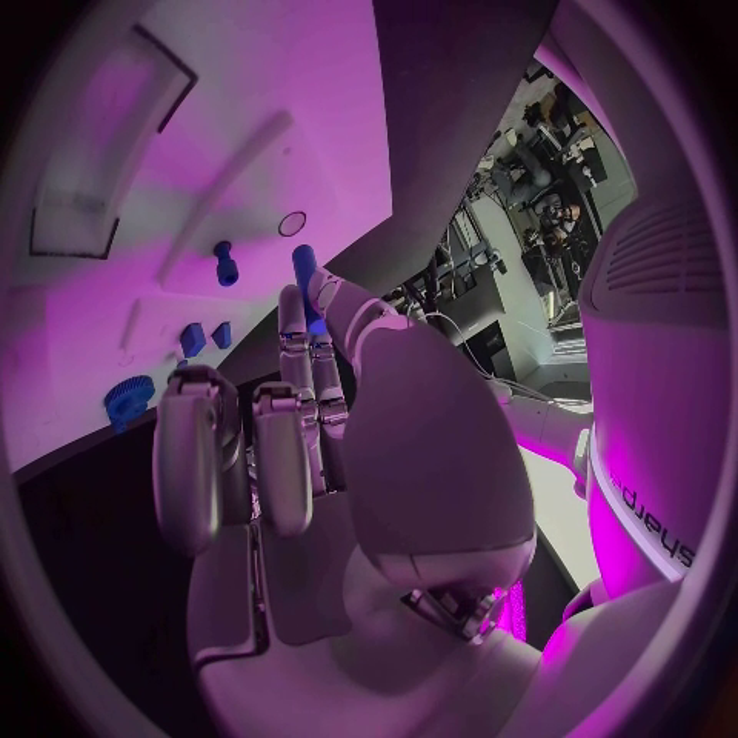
Can you see a peg?
yes
Tell me the distance from the camera to the surface at (385, 168).
13.7 centimeters
